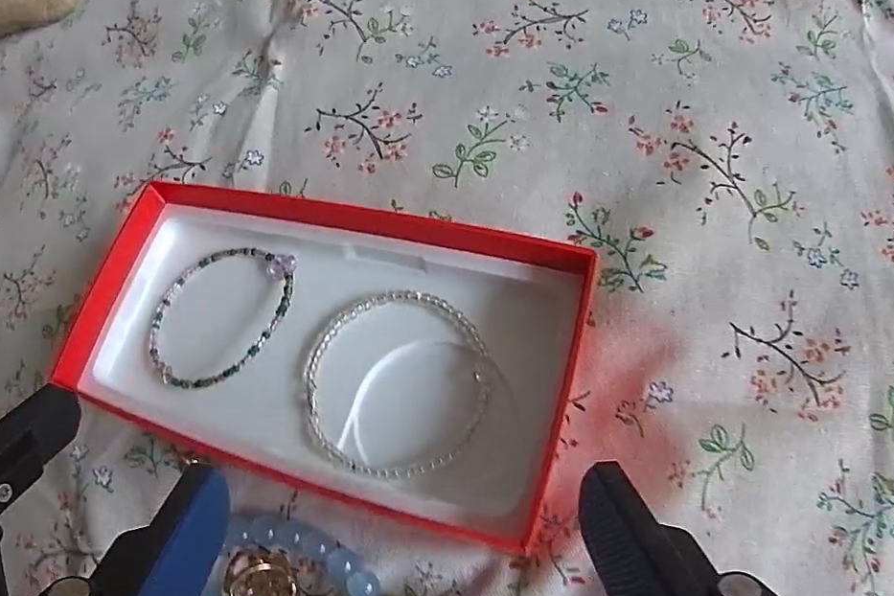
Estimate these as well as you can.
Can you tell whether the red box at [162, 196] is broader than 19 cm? no
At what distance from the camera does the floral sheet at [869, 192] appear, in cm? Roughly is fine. 21 cm
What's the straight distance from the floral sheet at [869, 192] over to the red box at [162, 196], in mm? 318 mm
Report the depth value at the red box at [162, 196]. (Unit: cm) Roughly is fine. 23 cm
